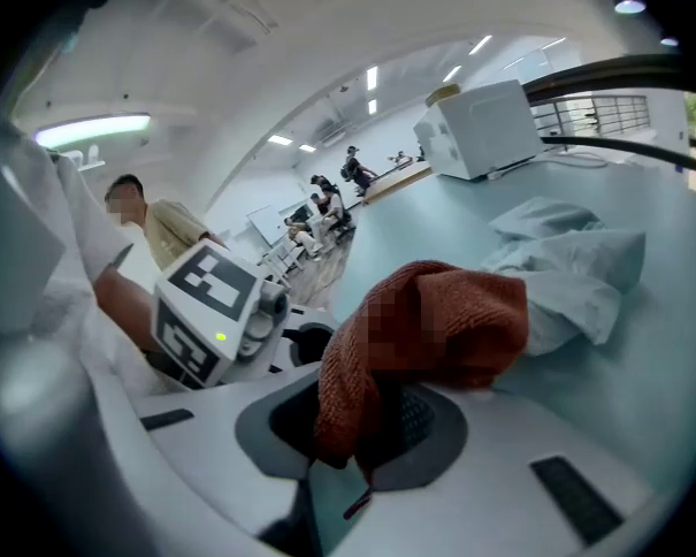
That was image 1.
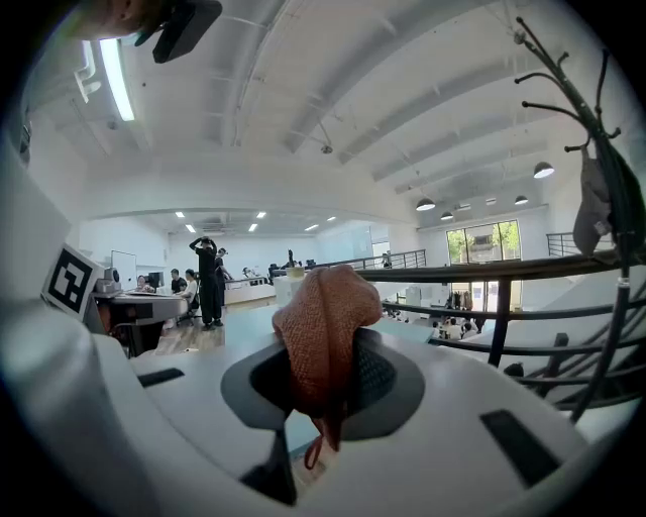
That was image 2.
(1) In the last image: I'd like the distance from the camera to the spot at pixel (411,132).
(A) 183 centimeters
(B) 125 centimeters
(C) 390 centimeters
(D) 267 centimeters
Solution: D
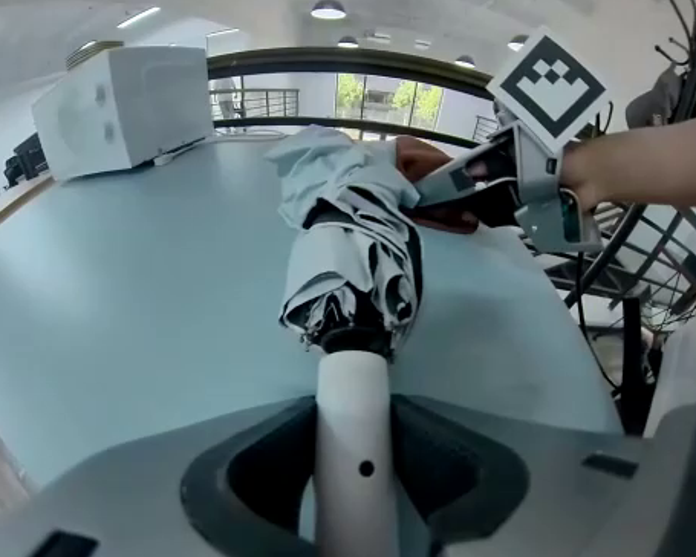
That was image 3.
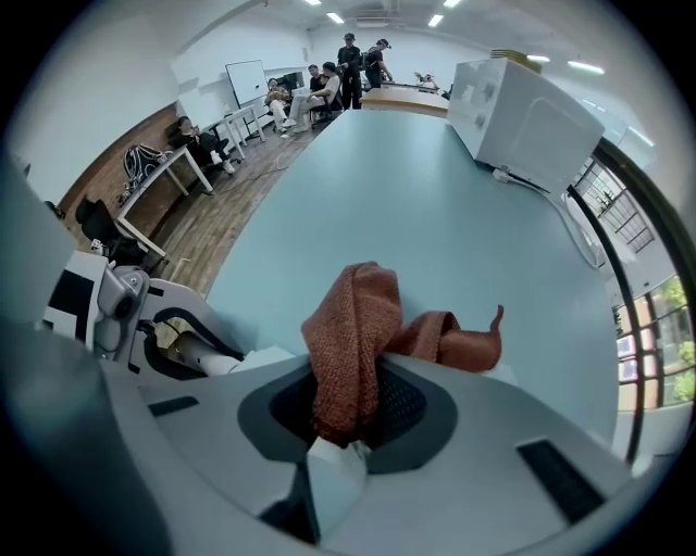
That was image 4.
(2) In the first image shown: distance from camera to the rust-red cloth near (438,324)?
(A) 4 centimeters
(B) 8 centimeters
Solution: B
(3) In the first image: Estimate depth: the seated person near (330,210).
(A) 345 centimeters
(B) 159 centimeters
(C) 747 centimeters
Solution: A
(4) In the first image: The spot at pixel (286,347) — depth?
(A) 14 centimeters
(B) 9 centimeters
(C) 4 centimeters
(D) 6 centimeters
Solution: A
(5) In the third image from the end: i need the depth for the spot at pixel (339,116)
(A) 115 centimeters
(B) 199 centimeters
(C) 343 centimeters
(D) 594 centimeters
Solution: B
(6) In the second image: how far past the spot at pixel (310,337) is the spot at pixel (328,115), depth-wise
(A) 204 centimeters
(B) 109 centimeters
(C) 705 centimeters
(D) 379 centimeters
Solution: A
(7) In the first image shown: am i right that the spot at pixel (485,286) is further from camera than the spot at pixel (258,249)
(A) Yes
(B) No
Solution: B
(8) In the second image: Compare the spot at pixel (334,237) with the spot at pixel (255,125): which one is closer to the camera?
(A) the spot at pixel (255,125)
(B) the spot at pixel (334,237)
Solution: A
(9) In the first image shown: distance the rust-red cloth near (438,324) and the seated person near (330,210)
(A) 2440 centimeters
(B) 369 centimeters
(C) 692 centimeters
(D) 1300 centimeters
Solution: B
